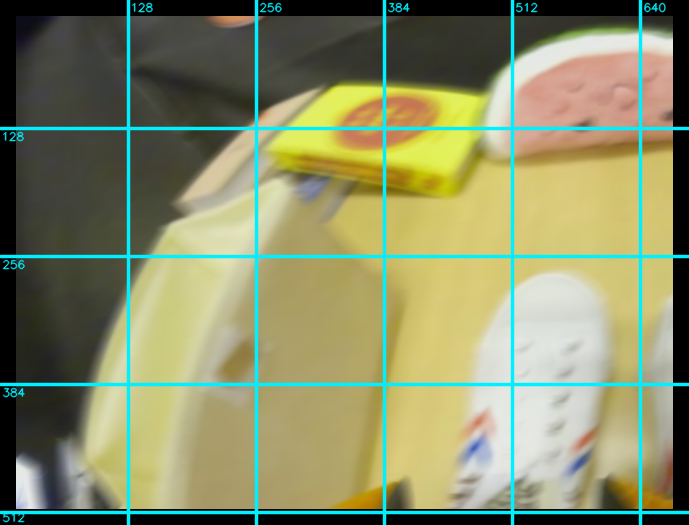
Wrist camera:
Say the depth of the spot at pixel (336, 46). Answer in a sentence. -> Measured from the camera, the spot at pixel (336, 46) is 0.659 m away.
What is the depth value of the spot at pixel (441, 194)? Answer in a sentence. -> The spot at pixel (441, 194) has a depth from the camera of 0.427 m.
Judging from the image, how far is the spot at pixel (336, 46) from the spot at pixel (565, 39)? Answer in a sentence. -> distance from the spot at pixel (336, 46) to the spot at pixel (565, 39) is roughly 0.501 m
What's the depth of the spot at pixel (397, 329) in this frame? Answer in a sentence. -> Seen from the camera, the spot at pixel (397, 329) lies at a depth of 0.335 m.
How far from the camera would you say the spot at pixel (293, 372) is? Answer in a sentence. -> From the viewpoint of this photo, the spot at pixel (293, 372) is 0.252 m away.
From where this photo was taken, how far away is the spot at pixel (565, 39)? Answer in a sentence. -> The spot at pixel (565, 39) appears at a camera distance of 0.281 m.
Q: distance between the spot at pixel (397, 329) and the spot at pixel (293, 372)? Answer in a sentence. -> The real-world distance between the spot at pixel (397, 329) and the spot at pixel (293, 372) is approximately 0.119 m.
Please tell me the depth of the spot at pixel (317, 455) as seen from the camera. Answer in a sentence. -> The depth of the spot at pixel (317, 455) is 0.246 m.
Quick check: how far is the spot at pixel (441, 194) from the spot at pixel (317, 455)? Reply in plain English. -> Straight-line distance, the spot at pixel (441, 194) to the spot at pixel (317, 455): 0.328 m.
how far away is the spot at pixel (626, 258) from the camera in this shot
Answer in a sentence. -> Judging by eye, the spot at pixel (626, 258) is 0.252 m from the camera.
